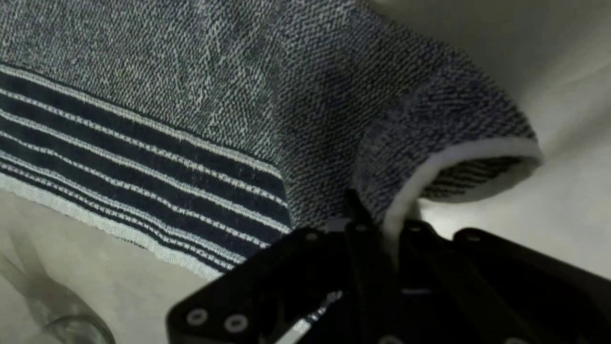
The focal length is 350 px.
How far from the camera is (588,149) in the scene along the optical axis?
213 mm

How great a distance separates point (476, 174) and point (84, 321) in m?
0.40

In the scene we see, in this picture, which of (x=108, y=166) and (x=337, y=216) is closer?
(x=337, y=216)

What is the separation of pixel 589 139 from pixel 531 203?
1.96 inches

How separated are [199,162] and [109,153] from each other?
0.08m

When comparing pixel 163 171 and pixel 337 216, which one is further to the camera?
pixel 163 171

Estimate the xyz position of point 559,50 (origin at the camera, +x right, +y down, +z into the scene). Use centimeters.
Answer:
(14.7, -7.1, 20.3)

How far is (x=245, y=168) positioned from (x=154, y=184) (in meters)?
0.08

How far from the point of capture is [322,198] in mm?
186

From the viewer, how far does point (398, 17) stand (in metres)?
0.22

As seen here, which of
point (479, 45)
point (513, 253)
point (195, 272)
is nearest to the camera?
point (513, 253)

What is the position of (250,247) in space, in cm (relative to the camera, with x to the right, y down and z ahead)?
(-4.5, 5.9, 28.1)

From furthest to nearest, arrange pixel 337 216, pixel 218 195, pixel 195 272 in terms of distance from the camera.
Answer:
pixel 195 272 > pixel 218 195 > pixel 337 216

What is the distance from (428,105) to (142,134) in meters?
0.22

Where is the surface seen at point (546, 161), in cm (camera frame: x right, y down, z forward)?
(15.1, -0.7, 22.0)

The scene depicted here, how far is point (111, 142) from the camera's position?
285 millimetres

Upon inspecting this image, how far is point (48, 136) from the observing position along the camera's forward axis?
29.7 cm

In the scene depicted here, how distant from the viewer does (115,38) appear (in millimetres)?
259

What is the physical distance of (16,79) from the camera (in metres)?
0.29

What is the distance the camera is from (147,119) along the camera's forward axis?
0.27m

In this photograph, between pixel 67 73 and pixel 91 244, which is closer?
pixel 67 73

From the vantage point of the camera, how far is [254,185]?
0.26 meters

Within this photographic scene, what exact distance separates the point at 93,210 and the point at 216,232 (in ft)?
0.39
